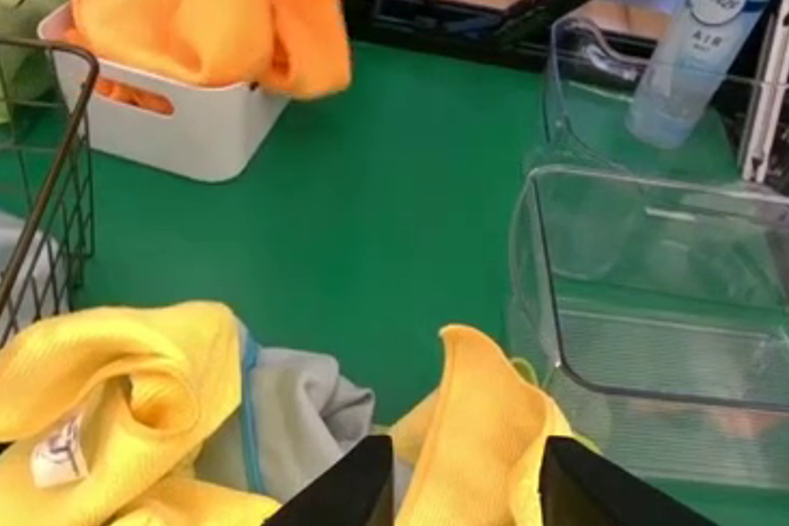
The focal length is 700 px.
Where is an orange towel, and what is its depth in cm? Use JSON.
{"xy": [210, 18], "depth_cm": 41.7}
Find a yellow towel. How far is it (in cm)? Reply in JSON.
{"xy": [123, 371], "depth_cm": 26.4}
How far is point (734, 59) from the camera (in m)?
0.57
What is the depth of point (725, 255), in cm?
45.1
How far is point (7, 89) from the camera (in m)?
0.46
